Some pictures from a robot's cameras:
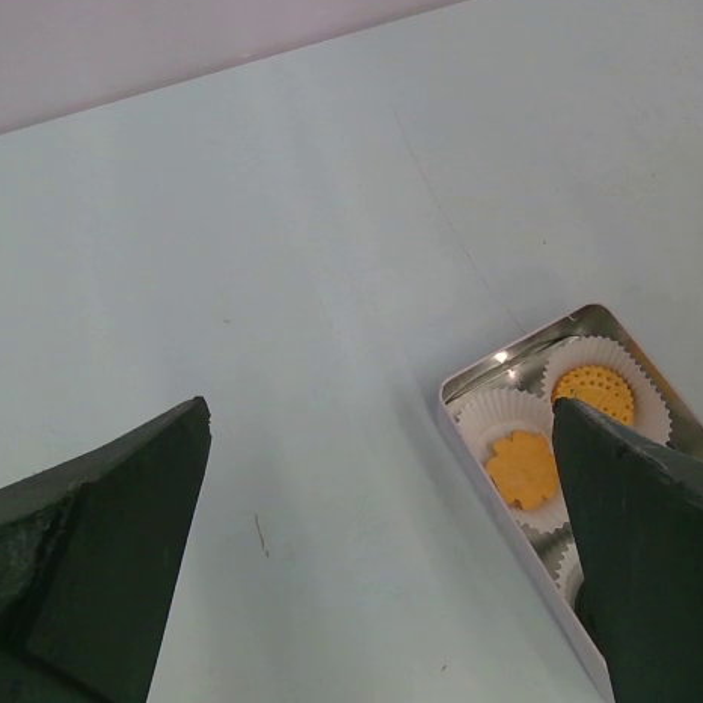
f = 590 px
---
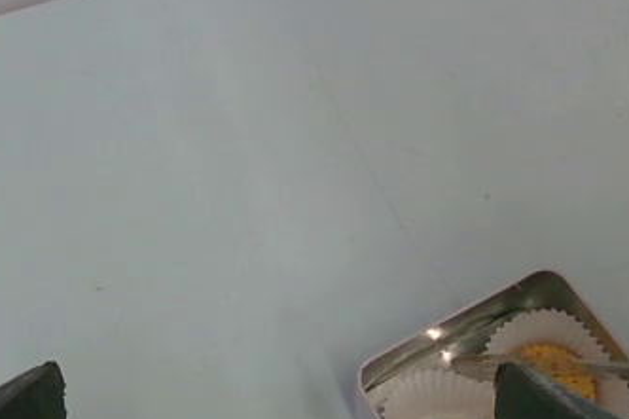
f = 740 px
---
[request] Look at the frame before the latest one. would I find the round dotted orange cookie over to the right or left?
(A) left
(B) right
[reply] B
